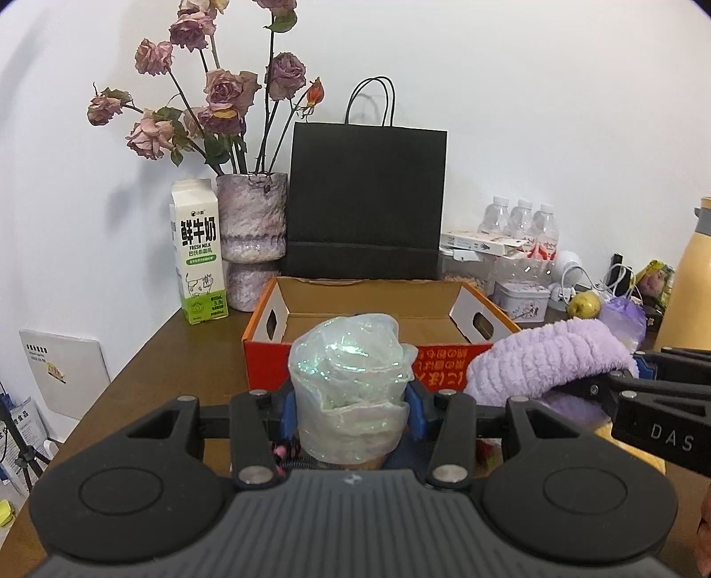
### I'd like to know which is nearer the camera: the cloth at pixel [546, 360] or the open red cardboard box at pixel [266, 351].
The cloth.

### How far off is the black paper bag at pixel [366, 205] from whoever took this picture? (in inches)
Estimated at 20.6 in.

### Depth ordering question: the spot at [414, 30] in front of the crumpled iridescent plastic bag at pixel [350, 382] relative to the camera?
Nope

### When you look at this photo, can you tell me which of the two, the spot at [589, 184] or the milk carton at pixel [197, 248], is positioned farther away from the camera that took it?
The spot at [589, 184] is further away.

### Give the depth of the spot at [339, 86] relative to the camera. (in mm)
Its depth is about 545 mm.

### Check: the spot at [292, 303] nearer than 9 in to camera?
Nope

